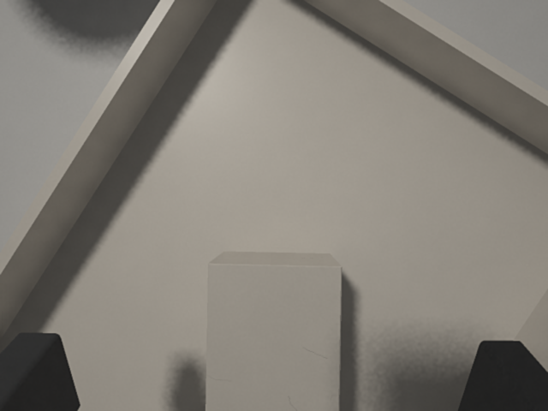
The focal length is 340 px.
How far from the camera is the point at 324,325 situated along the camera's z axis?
10.0 cm

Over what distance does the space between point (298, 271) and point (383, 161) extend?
0.055 metres

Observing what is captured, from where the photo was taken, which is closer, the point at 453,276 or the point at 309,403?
the point at 309,403

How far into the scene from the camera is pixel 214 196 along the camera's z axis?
12.9 cm

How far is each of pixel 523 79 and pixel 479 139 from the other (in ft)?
0.087

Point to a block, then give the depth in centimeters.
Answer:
(273,332), 10.1 centimeters

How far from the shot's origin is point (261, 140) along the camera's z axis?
12.8cm

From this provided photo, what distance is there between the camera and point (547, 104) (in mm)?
103

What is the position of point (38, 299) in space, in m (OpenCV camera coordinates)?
(-0.090, 0.036, 0.131)

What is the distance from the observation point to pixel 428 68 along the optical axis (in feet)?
0.395

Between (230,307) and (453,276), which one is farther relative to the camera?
(453,276)

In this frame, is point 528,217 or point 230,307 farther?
point 528,217

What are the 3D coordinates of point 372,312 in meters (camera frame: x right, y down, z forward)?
(0.036, 0.040, 0.127)

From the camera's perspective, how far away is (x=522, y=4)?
128mm

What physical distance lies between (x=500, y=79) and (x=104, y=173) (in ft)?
0.450

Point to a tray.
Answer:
[292,170]

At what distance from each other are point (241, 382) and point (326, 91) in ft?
0.336

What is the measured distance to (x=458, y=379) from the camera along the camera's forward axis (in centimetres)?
12.6

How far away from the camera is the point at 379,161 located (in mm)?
127
